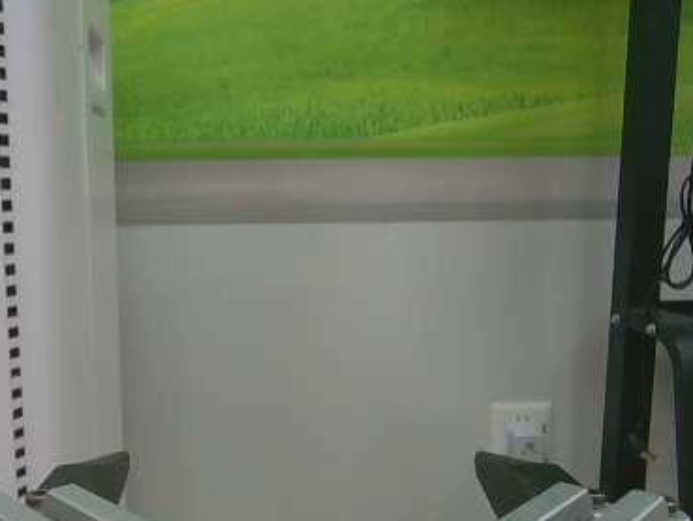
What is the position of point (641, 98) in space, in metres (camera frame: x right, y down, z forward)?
(0.340, -0.186, 0.912)

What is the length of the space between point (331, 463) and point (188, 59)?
589 mm

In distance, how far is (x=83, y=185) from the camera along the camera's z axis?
0.571 m

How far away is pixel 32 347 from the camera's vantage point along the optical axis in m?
0.479

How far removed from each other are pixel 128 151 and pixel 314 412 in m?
0.440

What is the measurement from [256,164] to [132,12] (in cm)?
25.3

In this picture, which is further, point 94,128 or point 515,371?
point 515,371

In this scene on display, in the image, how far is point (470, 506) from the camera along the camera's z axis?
3.555 feet

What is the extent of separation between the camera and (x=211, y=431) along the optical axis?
102.6 centimetres

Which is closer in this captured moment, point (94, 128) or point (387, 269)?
point (94, 128)

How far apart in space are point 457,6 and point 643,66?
0.247m

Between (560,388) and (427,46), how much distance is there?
1.671 ft

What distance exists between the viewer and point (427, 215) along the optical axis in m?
1.033

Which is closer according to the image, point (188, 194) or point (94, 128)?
point (94, 128)

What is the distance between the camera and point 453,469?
1076mm

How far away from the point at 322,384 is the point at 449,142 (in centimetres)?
37.4

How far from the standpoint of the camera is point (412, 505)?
1.074 meters

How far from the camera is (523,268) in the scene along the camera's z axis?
41.67 inches

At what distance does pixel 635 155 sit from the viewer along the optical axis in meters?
0.920

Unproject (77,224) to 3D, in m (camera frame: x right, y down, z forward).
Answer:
(-0.204, -0.027, 0.550)

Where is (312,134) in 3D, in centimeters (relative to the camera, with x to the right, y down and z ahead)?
(-4.7, -16.7, 100.2)
